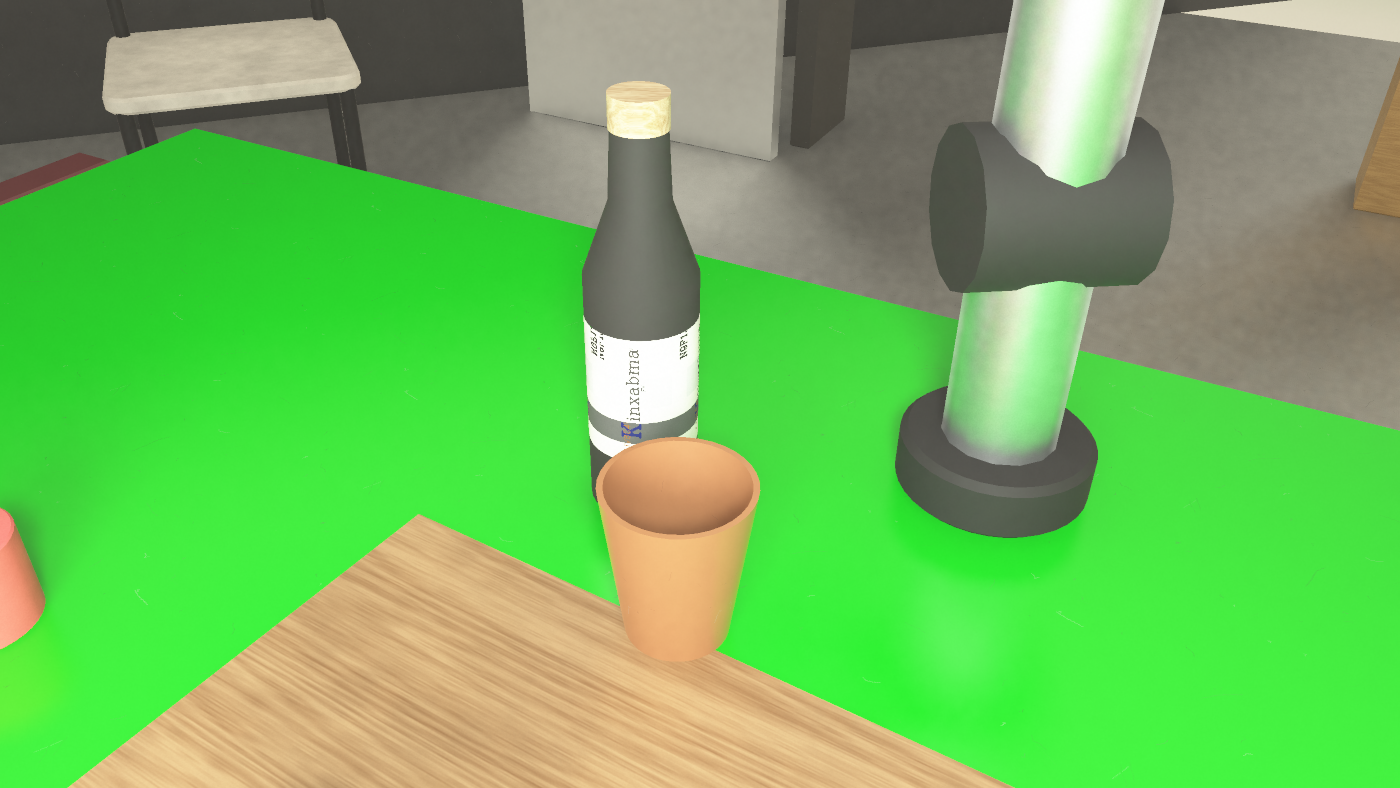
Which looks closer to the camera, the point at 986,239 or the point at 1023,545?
the point at 986,239

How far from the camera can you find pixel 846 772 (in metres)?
0.49

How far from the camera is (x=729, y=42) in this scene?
2.86m

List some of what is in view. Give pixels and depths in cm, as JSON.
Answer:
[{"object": "bottle", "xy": [640, 288], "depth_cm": 55.0}]

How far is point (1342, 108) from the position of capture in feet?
11.12

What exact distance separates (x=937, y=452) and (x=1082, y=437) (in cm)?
8.6

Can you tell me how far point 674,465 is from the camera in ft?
1.80

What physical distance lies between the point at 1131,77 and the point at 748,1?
2.42 m

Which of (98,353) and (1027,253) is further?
(98,353)

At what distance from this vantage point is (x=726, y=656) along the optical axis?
54.4cm

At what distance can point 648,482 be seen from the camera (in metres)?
0.55

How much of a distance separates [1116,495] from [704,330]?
296 millimetres

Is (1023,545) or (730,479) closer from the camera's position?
(730,479)

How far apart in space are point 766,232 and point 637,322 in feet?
6.90

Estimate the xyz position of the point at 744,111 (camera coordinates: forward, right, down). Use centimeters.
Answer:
(293.5, 11.5, -72.8)

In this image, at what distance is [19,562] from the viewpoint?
54.0cm

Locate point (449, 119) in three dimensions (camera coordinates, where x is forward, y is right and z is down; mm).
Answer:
(3198, -703, -770)

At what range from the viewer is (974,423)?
0.61 m
